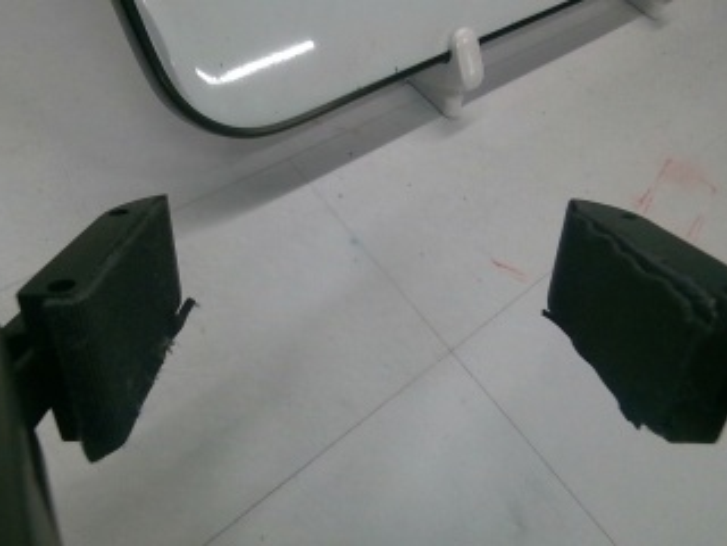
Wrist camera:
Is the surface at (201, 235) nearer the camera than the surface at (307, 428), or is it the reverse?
The nearer one is the surface at (307, 428).
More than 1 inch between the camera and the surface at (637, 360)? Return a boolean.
True
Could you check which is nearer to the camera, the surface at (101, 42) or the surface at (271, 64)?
I'd say the surface at (271, 64).
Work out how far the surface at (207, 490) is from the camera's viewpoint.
Roughly 5 inches from the viewpoint.
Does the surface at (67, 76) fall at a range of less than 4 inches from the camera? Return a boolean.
False
